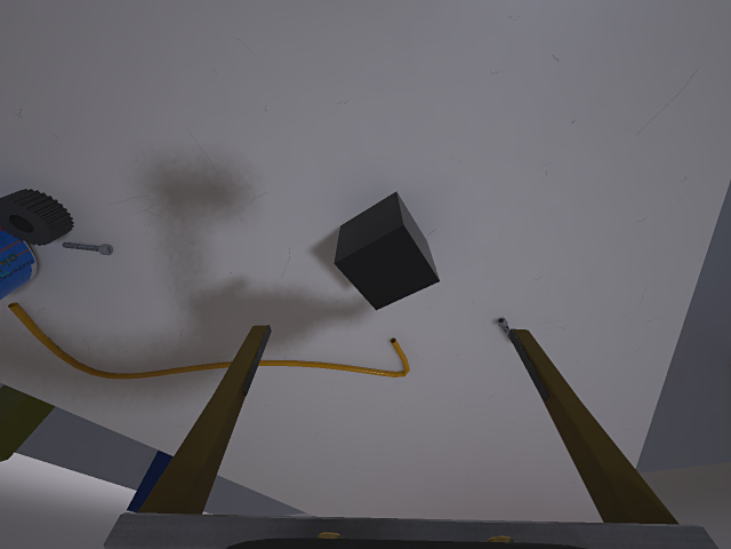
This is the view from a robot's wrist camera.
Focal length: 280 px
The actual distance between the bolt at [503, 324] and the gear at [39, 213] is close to 32.6cm.
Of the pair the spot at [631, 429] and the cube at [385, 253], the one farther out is the spot at [631, 429].
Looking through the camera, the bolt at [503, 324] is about 23.1cm away.
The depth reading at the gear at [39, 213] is 16.5cm.
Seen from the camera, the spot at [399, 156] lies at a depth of 15.6cm.
